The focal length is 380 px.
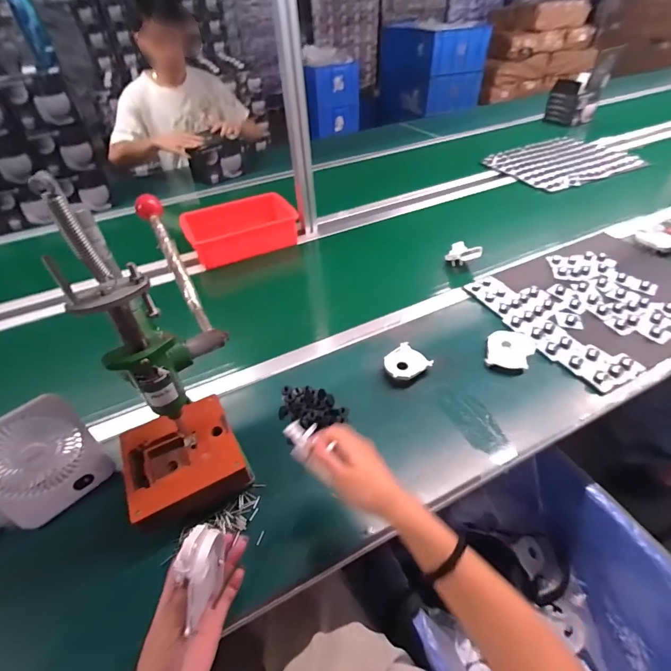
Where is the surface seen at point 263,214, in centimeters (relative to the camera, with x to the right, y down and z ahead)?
(-24.0, -40.2, 126.4)

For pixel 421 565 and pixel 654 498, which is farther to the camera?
pixel 654 498

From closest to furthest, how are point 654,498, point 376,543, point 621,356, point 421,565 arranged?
point 421,565, point 376,543, point 621,356, point 654,498

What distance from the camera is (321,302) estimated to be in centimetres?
133.4

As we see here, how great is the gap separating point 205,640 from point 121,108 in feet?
5.545

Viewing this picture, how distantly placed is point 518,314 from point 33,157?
1.432 metres

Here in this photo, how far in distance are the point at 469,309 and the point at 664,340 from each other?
357 millimetres

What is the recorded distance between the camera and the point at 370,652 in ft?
1.678

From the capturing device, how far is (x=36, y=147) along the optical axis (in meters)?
1.124

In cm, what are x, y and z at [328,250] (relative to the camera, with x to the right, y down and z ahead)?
(-2.1, -27.1, 121.5)

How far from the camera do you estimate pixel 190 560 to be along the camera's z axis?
0.339 metres

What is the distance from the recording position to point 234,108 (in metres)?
1.732

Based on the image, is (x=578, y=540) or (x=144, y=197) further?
(x=578, y=540)

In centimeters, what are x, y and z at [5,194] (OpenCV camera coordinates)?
(-99.5, -42.6, 114.2)

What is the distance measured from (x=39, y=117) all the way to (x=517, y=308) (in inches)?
55.91

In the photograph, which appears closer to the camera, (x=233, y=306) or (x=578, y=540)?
(x=578, y=540)

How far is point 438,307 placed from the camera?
33.79 inches

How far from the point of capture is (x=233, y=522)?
529 millimetres

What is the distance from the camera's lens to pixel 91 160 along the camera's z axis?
4.609 ft

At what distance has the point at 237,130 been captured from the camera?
151.6 centimetres

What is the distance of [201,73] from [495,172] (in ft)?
3.944

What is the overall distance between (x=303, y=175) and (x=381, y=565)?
36.24 inches

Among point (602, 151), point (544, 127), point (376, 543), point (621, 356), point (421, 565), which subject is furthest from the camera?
point (544, 127)
